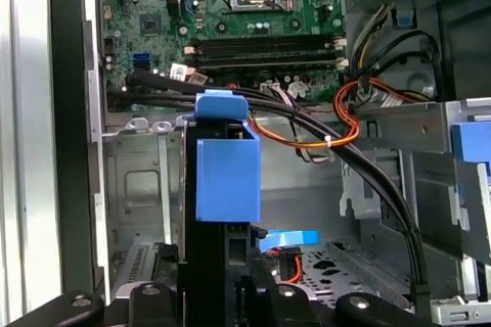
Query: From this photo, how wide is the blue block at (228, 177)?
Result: 0.7 inches.
